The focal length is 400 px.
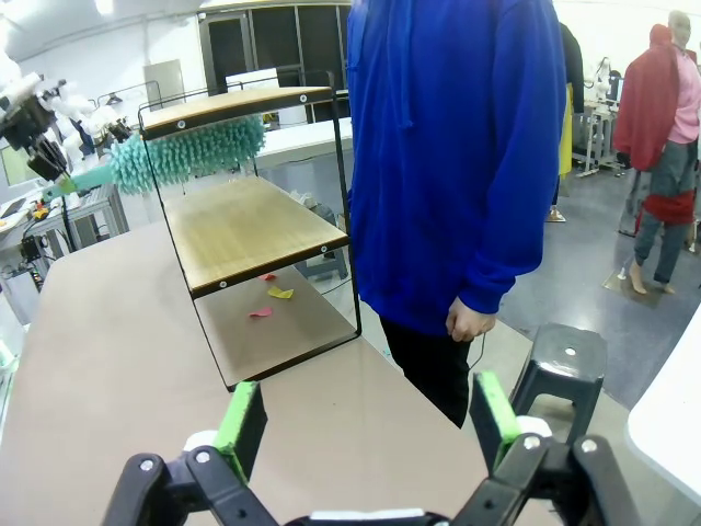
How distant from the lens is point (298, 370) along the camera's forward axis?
522 millimetres

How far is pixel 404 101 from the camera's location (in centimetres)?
54.1

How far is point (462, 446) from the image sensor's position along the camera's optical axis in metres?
0.392

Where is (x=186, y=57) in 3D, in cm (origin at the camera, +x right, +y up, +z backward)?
(-267.3, 350.7, -538.5)

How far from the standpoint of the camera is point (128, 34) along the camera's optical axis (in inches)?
176.60

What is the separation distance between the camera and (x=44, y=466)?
369 millimetres

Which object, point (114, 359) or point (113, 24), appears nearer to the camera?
point (114, 359)

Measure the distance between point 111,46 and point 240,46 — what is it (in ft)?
8.408

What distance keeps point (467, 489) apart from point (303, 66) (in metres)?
8.278

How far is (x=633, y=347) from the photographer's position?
1.479 metres

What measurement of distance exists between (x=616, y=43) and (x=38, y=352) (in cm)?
579.9

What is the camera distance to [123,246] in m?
0.965

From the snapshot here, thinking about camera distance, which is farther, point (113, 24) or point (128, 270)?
point (113, 24)

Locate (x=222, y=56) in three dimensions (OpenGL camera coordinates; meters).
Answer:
(-2.293, 3.877, -6.092)

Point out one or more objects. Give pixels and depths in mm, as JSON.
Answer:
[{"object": "top board", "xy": [236, 106], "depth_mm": 354}, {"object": "blue hoodie", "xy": [460, 153], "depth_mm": 545}, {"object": "dark stool", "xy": [564, 363], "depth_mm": 1033}]

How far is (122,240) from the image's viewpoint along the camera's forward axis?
3.294 feet

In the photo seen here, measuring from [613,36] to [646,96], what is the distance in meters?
3.584
